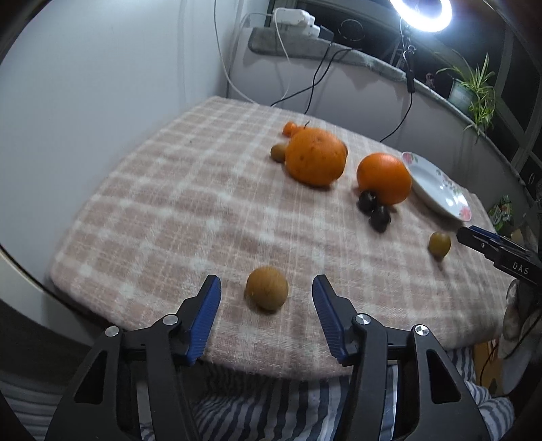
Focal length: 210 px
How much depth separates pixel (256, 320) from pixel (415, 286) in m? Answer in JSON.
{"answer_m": 0.03}
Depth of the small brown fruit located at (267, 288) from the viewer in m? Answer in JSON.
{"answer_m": 0.13}
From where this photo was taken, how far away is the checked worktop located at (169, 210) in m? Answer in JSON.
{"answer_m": 0.19}
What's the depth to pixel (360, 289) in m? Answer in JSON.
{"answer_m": 0.16}
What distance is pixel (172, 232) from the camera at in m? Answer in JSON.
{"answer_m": 0.18}
